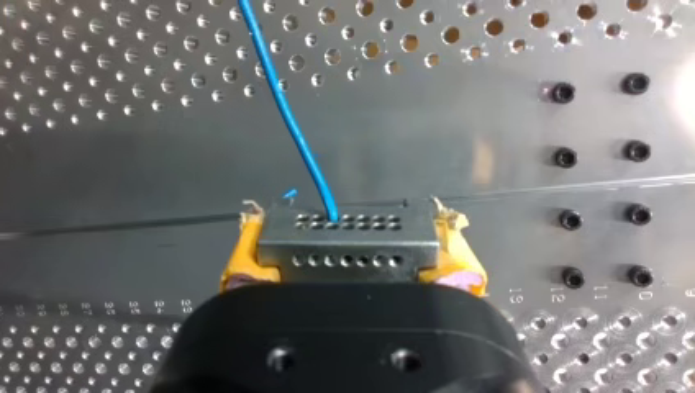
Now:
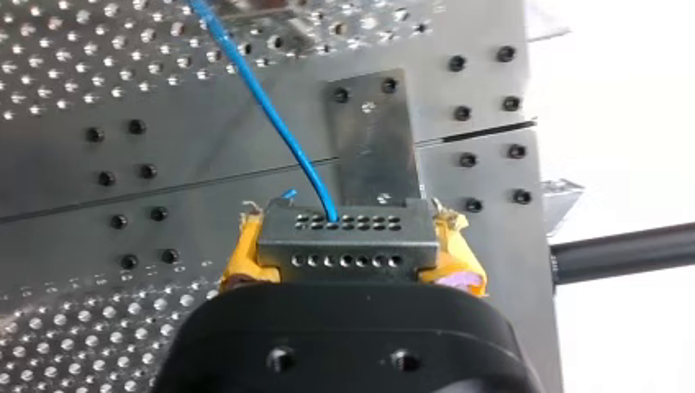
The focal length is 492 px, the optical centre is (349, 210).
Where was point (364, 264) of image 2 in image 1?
moved
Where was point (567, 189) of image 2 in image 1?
out of view
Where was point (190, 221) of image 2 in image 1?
[679, 225]
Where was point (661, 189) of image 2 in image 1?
out of view
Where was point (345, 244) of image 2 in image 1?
moved
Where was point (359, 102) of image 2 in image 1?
out of view
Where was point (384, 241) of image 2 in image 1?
moved
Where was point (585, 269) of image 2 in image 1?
out of view
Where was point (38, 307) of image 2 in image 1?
hidden
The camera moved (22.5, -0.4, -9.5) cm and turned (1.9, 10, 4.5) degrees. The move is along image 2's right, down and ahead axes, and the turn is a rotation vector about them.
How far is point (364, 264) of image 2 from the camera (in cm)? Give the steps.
In image 1: it moved, so can't triangulate
Depth by eye ≈ 11.8 cm
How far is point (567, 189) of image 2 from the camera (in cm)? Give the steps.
In image 1: out of view, so can't triangulate
Depth by eye ≈ 35.2 cm
